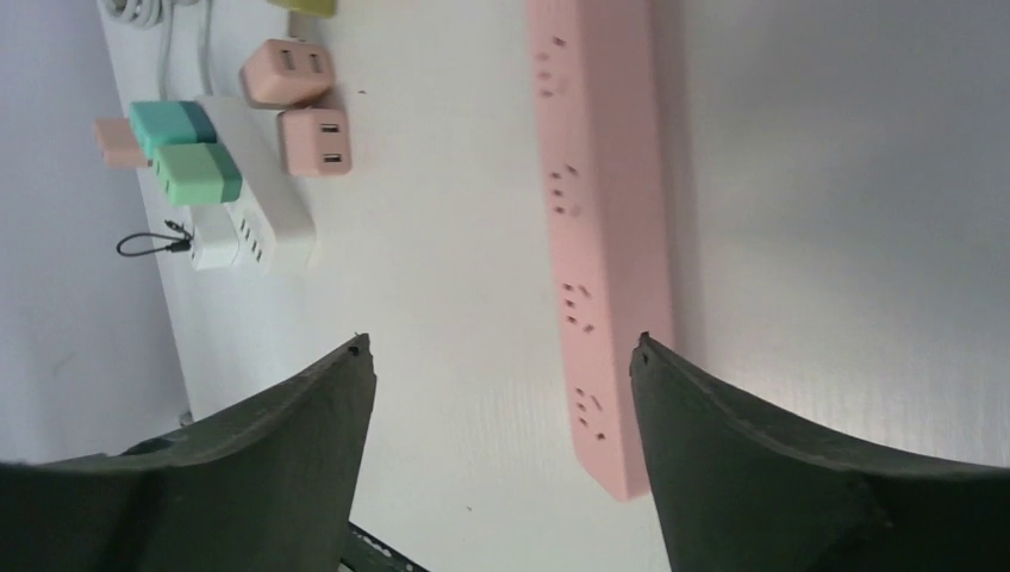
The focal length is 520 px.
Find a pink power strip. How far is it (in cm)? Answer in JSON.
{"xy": [598, 106], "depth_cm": 16.2}
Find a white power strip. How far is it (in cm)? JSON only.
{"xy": [272, 221], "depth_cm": 36.2}
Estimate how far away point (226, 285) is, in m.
0.522
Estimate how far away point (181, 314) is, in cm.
66.0
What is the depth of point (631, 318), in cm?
17.4
